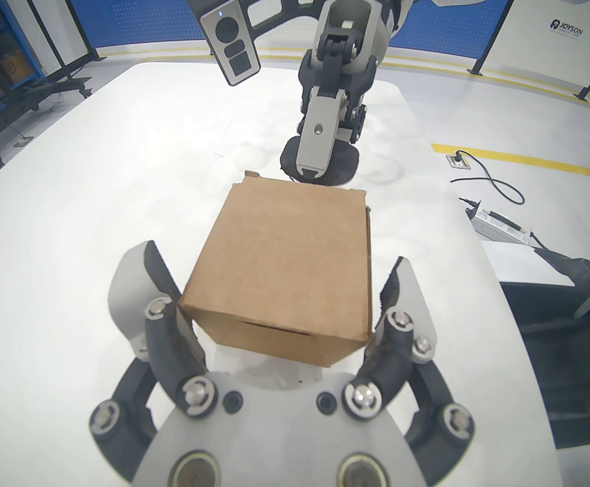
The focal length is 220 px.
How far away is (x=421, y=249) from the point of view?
214mm

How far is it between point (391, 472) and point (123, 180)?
324 millimetres

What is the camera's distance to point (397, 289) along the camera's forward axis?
3.88 inches

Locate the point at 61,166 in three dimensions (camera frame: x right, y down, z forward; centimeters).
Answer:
(-28.2, -10.4, 26.4)

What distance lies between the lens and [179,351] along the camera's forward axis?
0.230ft

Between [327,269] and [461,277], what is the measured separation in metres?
0.175

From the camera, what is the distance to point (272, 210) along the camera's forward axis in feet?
0.402

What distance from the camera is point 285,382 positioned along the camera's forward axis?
14.5cm

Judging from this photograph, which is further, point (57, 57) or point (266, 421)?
point (57, 57)

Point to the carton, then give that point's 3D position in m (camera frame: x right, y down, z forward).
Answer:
[286,258], at (0.002, 0.005, 0.103)

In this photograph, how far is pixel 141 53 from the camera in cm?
244.4

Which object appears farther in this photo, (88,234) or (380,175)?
(380,175)

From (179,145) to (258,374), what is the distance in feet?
0.971

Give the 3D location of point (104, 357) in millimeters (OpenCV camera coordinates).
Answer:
(-124, 76, 147)

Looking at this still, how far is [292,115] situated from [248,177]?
275mm

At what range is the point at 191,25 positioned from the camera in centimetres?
217.0

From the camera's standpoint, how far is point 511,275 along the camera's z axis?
464 mm

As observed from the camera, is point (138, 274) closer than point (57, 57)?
Yes
